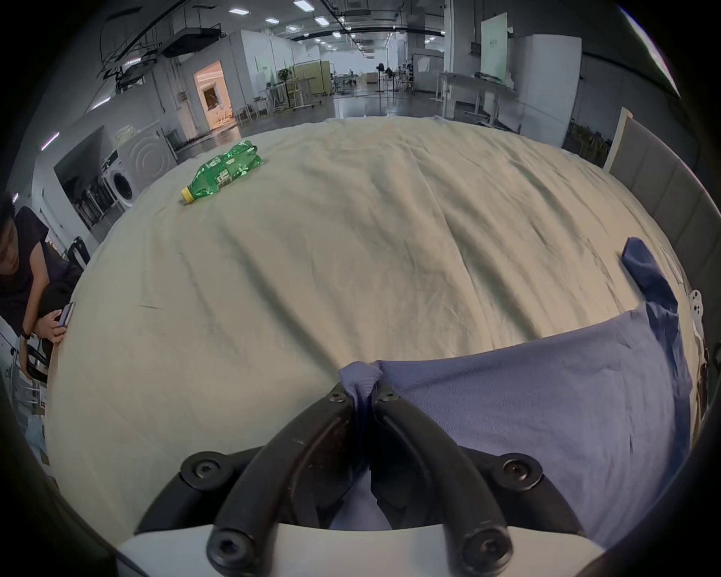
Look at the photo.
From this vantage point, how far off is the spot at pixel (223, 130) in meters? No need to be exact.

3.63 m.

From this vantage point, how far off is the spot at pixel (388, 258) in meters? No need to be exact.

0.16 m.

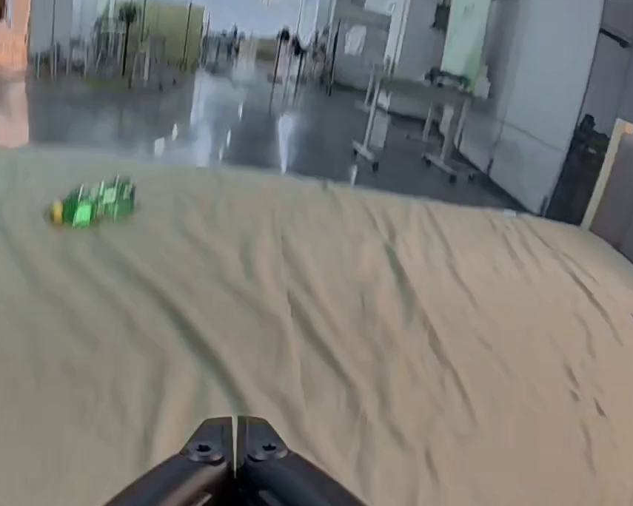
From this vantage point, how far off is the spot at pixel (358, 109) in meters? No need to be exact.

5.80 m.

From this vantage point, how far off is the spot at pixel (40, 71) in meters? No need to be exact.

4.89 m.

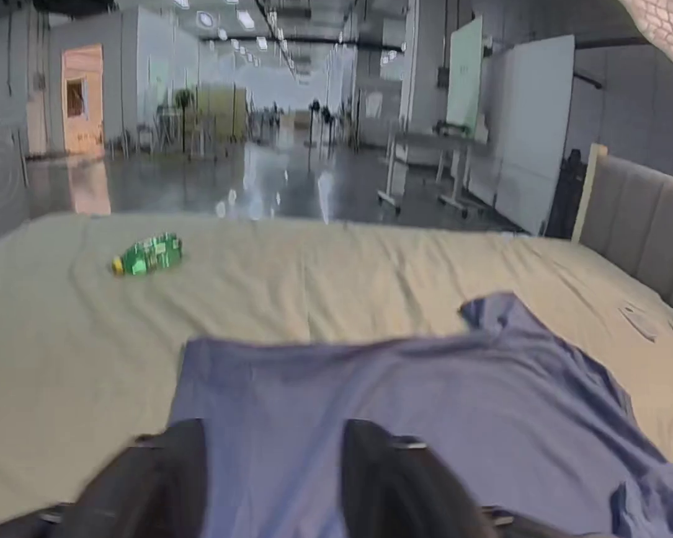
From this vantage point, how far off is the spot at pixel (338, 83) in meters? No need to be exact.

6.65 m.

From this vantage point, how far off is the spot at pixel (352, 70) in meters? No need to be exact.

6.55 m.

